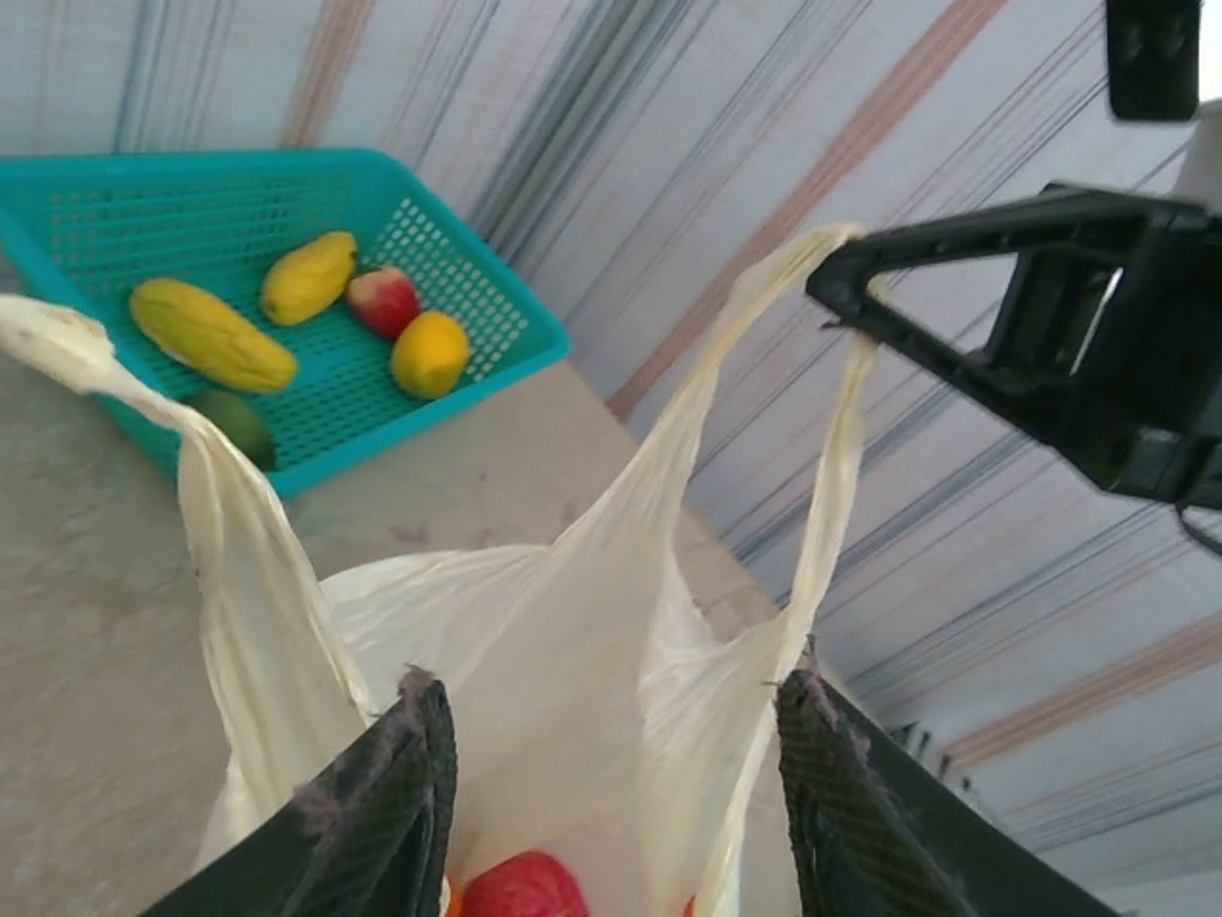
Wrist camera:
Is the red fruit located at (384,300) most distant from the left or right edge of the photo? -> right
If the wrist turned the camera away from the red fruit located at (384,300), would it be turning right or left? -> right
